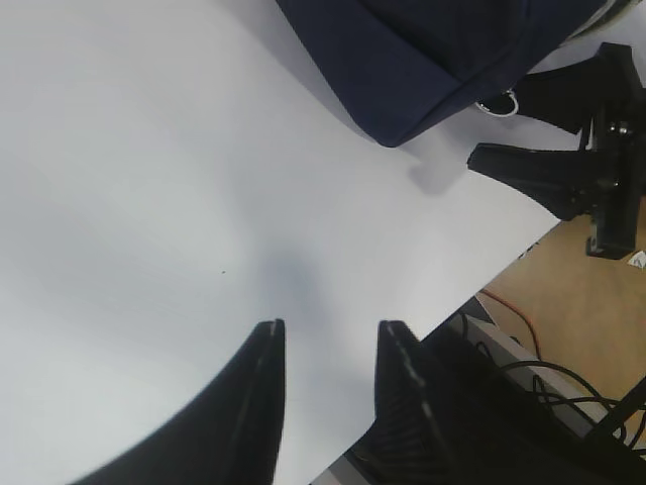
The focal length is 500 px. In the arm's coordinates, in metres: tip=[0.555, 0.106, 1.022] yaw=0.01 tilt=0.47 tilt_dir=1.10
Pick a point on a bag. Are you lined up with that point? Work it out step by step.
Bag: pixel (405, 63)
Going straight down, the gripper lands at: (250, 284)
Gap right in the picture ≈ 0.075 m
Gap up in the picture ≈ 0.130 m
Picture right, in the arm's axes = (cos(yaw), sin(yaw)) = (cos(0.01), sin(0.01)) = (1.000, 0.010)
Picture up, in the arm's axes = (-sin(yaw), cos(yaw)) = (-0.010, 1.000)
Move = gap right · picture right + gap up · picture up = 0.075 · (1.000, 0.010) + 0.130 · (-0.010, 1.000) = (0.074, 0.131) m
New position = tip + move = (0.555, 0.106) + (0.074, 0.131) = (0.629, 0.237) m
Length of the move = √(0.074² + 0.131²) = 0.150 m
Lined up (within 0.02 m)? 0.150 ≥ 0.02, so no
